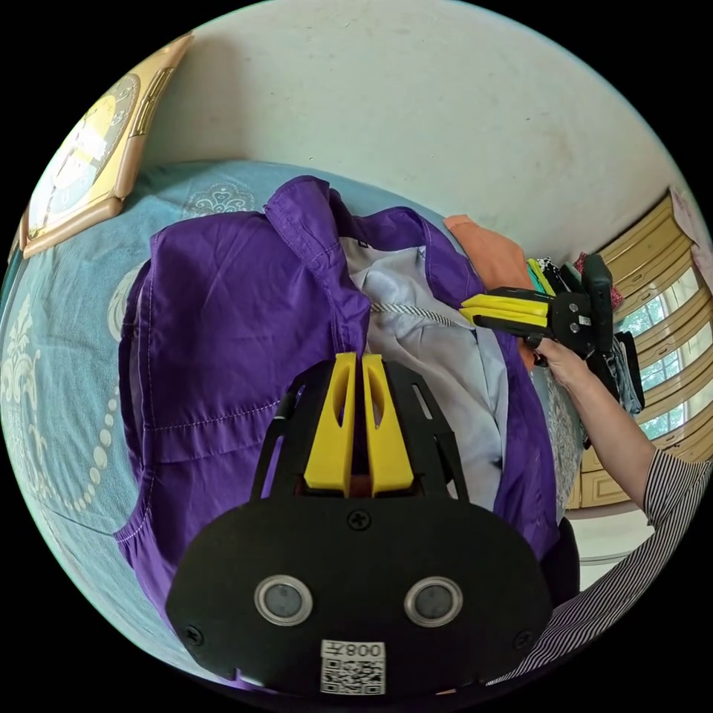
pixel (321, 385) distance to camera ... 10.0 centimeters.
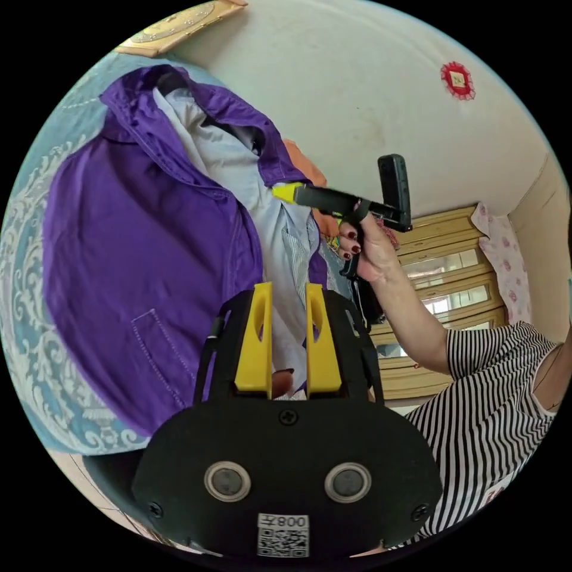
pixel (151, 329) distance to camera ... 10.0 centimeters.
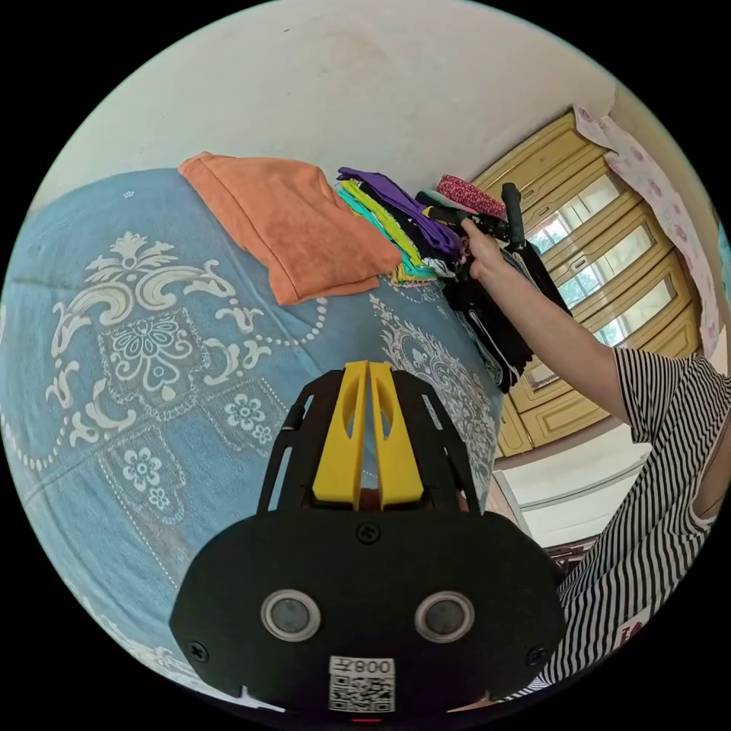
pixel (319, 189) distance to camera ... 31.0 centimeters.
